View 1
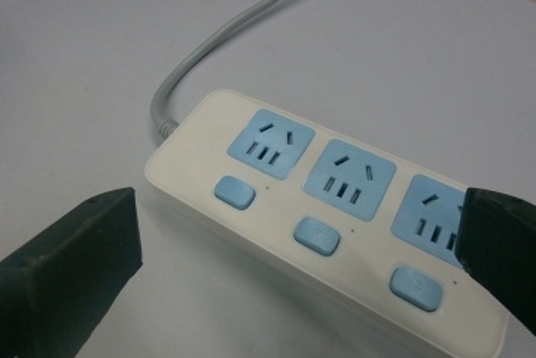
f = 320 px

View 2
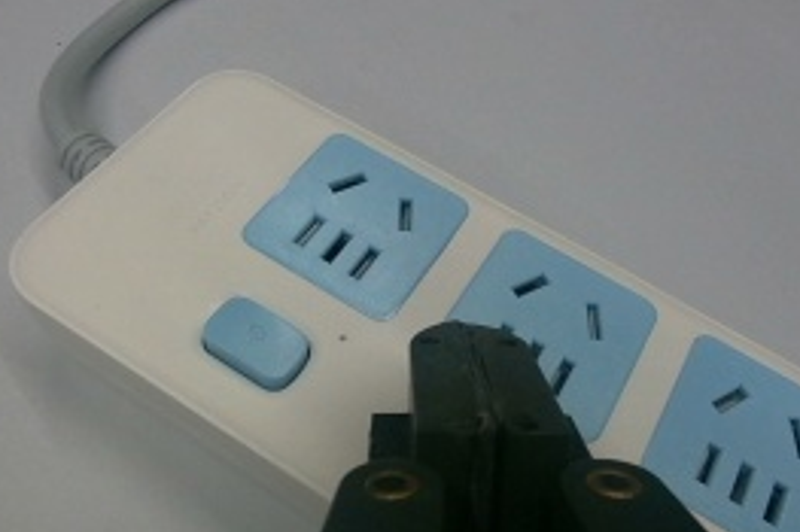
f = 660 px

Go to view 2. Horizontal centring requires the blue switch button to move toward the right.
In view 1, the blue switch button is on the right.
